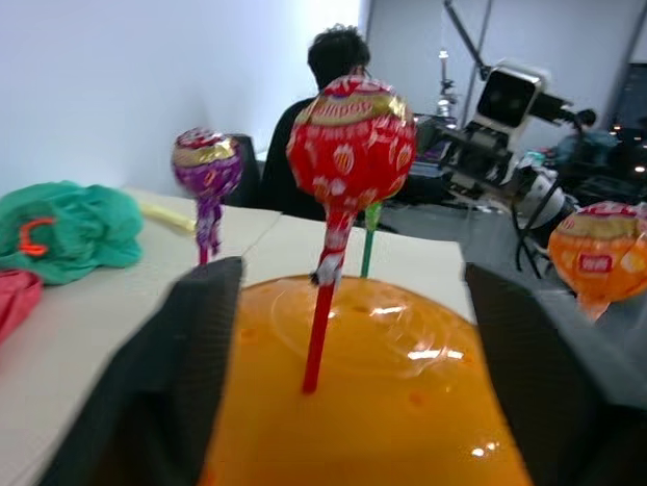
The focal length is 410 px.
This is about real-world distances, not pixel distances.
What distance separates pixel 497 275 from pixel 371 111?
0.063m

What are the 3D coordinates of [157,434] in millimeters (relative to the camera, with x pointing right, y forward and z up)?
(-27, 66, -32)

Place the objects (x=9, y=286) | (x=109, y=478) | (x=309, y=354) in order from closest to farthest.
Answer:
(x=109, y=478), (x=309, y=354), (x=9, y=286)

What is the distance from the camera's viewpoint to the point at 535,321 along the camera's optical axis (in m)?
0.073

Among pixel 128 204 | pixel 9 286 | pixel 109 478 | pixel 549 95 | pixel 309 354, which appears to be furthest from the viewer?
pixel 128 204

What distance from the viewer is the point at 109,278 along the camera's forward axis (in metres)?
0.586

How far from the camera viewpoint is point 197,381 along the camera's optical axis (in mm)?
74

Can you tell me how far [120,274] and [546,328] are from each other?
2.071ft

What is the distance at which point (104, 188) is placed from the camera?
65.3 cm

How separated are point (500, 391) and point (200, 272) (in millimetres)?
67

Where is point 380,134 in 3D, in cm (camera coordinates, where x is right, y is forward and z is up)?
(1.7, 12.3, 3.2)

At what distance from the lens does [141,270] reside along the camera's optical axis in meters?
0.623

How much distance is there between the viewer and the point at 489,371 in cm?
8.9

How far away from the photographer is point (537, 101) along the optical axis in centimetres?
34.6

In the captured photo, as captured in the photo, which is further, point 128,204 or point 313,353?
point 128,204

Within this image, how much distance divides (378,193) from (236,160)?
0.170ft

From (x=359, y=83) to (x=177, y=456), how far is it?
110 millimetres

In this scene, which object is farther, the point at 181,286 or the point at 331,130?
the point at 331,130

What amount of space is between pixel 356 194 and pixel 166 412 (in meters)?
0.083

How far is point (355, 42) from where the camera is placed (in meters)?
1.056

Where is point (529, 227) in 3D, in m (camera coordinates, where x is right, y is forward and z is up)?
(0.215, 0.425, 0.016)

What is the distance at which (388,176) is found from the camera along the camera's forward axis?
4.98 inches

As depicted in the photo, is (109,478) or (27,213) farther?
(27,213)
